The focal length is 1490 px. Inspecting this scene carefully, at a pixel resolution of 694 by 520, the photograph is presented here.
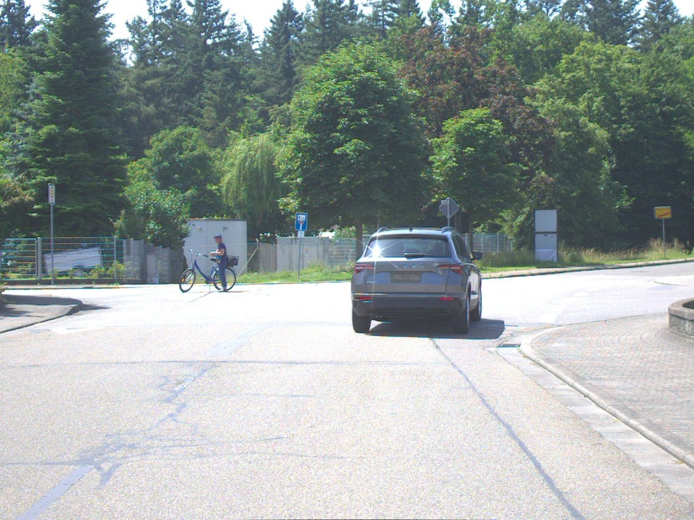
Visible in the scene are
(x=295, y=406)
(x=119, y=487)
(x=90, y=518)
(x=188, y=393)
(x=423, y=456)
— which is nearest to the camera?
(x=90, y=518)

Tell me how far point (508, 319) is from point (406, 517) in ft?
56.7

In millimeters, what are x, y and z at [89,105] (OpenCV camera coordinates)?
(-9865, -5865, 56952)

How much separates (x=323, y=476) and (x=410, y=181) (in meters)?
51.5

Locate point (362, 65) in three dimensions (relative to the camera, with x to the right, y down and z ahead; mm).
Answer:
(645, -7945, 60867)

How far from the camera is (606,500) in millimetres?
8645

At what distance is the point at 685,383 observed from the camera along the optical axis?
14.7 meters

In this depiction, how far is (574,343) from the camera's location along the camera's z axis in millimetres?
20435

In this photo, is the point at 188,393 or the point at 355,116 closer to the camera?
the point at 188,393

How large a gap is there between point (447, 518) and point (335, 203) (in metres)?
54.0

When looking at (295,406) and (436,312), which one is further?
(436,312)

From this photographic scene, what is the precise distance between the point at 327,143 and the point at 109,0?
10.4 metres

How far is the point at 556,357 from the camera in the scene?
17.9 meters

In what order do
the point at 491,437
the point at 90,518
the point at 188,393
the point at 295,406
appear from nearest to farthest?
the point at 90,518 < the point at 491,437 < the point at 295,406 < the point at 188,393

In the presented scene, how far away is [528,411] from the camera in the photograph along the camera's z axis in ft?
42.4

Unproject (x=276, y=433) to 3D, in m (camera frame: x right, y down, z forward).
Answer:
(-0.55, 1.33, 11.44)

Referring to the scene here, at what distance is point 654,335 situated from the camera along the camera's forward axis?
21.1 metres

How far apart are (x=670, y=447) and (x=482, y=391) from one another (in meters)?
4.16

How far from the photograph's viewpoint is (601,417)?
12.6m

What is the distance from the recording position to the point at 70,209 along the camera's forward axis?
2196 inches

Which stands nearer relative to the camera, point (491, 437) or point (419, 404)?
point (491, 437)

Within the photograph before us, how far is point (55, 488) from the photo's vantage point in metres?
9.00

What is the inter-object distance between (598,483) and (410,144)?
52185mm
